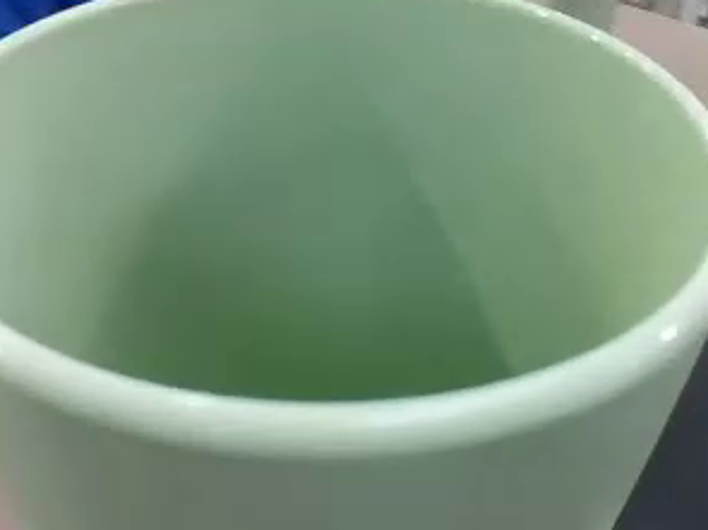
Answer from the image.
Question: Please report the distance between the lens and the surface at (x=558, y=188).
Options: 10.6 cm | 16.9 cm | 4.2 cm | 6.7 cm
Answer: 10.6 cm

Question: Estimate how far from the lens the surface at (x=622, y=183) is.
Options: 2.0 cm | 9.6 cm | 5.7 cm | 3.4 cm
Answer: 9.6 cm

Question: Quick check: how far is the surface at (x=584, y=456) from the surface at (x=558, y=188)?
Options: 0.8 cm | 2.8 cm | 5.1 cm | 1.5 cm
Answer: 5.1 cm

Question: how far is it the surface at (x=642, y=205) to the surface at (x=49, y=365)
Options: 3.3 cm | 6.6 cm
Answer: 6.6 cm

Question: What's the 3D distance the surface at (x=68, y=279) to the surface at (x=99, y=87)?
Answer: 2.4 cm.

Question: Could you estimate how far the surface at (x=584, y=456) is from the camera?
Options: 6.2 cm | 4.3 cm
Answer: 6.2 cm

Question: Find the distance between the surface at (x=99, y=87) and the camera.
Options: 9.8 cm | 84.0 cm | 41.1 cm | 20.1 cm
Answer: 9.8 cm

Question: The surface at (x=68, y=279) is how far from the camera?
Options: 5.4 cm | 10.4 cm
Answer: 10.4 cm

